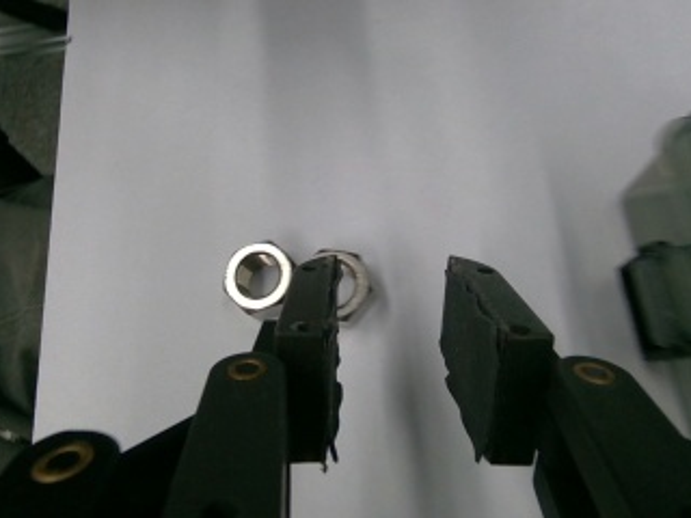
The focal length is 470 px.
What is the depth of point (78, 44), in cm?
19.6
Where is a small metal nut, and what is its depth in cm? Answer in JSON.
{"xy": [260, 255], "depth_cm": 14.5}
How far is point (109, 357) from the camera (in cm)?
15.3
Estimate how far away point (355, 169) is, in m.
0.161
